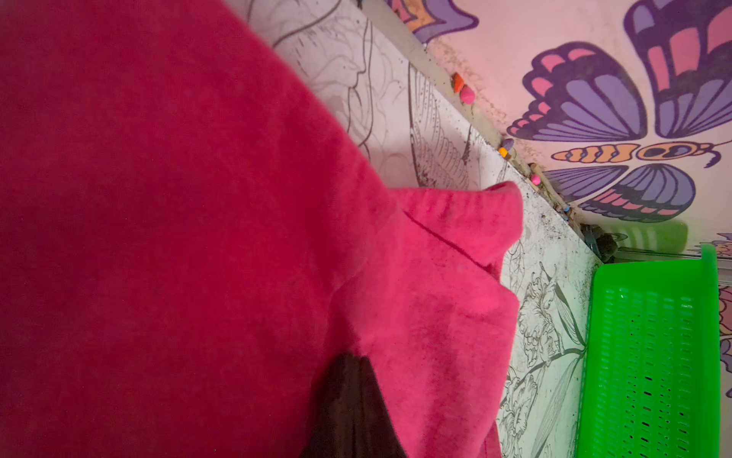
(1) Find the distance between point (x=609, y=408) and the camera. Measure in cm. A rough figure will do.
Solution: 29cm.
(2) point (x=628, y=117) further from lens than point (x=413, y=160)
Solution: Yes.
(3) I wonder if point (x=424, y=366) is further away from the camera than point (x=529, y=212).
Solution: No.
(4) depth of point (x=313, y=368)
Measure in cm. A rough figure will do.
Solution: 8cm.
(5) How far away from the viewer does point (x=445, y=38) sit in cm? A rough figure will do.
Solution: 14cm.
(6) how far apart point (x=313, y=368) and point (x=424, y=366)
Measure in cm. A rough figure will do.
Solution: 5cm.
